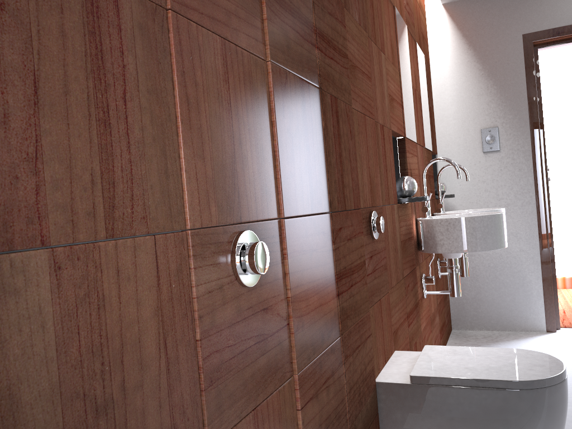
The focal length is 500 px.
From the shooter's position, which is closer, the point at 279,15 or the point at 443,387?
the point at 279,15

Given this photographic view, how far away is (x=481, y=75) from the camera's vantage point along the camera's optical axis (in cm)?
111

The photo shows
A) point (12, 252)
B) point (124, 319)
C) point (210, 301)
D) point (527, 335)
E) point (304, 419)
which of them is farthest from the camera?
point (527, 335)

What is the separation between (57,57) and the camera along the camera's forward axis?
53 cm

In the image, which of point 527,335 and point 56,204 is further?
point 527,335

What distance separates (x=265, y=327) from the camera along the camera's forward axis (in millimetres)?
905

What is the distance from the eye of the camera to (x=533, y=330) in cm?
109

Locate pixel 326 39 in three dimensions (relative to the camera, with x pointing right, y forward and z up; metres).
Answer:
(0.10, 1.25, 0.44)

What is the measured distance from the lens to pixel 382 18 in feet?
3.91

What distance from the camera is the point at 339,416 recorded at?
3.97 feet

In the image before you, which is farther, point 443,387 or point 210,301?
point 443,387

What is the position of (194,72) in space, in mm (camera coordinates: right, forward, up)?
(-140, 753, 215)

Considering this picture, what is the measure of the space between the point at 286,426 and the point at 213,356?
1.02ft

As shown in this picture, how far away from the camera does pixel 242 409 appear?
810 mm

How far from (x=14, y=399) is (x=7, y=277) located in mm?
111

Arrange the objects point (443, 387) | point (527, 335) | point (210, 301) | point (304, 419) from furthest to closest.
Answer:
point (443, 387) → point (527, 335) → point (304, 419) → point (210, 301)

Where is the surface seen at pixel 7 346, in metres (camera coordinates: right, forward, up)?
(-0.25, 0.45, -0.12)

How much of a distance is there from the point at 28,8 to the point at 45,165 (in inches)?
6.2

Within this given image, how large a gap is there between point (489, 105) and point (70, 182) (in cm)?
92

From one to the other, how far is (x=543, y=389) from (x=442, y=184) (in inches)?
19.8

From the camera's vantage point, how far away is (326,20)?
125 centimetres

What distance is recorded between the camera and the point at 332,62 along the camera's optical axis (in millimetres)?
1249

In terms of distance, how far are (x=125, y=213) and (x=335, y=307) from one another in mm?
756
